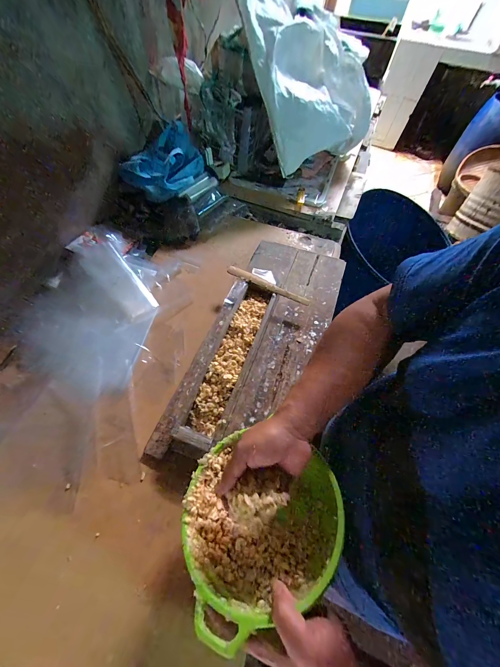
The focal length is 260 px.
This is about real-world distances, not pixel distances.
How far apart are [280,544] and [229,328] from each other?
15.22 inches

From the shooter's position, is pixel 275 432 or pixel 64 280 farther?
pixel 64 280

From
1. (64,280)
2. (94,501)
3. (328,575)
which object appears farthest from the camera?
(64,280)

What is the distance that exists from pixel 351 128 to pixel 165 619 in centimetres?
137.1

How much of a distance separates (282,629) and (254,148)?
1123 millimetres

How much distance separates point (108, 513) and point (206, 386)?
26.3cm

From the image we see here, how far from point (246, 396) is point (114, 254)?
503 millimetres

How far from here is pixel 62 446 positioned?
502 millimetres

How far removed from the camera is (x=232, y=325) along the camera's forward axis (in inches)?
23.64

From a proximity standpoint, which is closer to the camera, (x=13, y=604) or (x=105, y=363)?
(x=13, y=604)

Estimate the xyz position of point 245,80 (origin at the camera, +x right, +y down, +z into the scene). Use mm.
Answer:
(-15, -734, 715)

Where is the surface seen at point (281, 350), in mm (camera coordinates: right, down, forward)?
(72, 37, 619)

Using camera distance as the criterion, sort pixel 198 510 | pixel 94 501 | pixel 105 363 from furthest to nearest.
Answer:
pixel 105 363
pixel 94 501
pixel 198 510

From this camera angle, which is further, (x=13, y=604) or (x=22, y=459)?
(x=22, y=459)

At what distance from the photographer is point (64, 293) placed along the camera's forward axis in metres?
0.624

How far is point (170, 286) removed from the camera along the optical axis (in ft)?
2.346

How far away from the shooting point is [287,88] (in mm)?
739

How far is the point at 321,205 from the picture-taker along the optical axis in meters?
0.885

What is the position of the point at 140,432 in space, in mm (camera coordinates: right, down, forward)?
(-218, 193, 522)

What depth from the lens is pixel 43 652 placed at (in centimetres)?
37.7

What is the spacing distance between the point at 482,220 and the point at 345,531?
2.123 metres

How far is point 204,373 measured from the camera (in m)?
0.547

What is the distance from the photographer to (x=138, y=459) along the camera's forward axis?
0.502m
